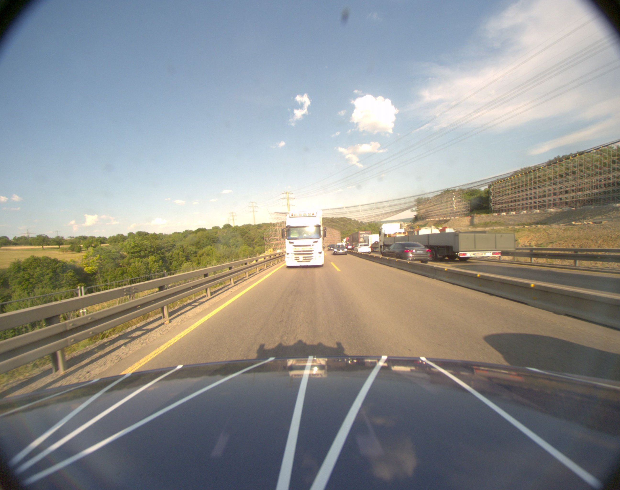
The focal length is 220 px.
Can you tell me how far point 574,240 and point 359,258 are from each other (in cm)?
7098

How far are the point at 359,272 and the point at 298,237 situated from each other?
494 centimetres

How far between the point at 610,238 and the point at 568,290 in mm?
73032

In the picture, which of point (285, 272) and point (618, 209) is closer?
point (285, 272)

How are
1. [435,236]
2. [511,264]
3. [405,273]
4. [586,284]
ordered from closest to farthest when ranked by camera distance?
[586,284] < [405,273] < [511,264] < [435,236]

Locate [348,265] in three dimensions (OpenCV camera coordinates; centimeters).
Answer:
(261, 129, 1511)

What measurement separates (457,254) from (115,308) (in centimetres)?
1794

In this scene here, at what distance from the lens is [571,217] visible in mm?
69134

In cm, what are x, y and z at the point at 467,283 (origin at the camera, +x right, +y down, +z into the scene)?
(479, 112, 669)

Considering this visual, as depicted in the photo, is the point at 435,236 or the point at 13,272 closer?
the point at 435,236

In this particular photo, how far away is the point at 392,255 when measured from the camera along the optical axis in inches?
677

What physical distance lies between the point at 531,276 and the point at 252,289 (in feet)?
36.7

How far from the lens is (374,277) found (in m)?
10.0

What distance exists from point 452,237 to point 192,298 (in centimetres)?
1389

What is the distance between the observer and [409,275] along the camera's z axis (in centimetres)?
1011

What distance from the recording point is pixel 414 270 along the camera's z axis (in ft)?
33.4

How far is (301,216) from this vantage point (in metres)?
13.6

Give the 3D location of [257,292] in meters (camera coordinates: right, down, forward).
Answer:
(-1.92, 1.60, 7.84)

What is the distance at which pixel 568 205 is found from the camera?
76.4 meters

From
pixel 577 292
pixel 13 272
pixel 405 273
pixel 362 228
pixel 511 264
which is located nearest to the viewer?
pixel 577 292

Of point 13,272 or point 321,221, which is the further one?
point 13,272

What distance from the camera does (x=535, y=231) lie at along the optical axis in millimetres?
68837

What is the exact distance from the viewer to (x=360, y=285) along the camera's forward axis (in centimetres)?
830
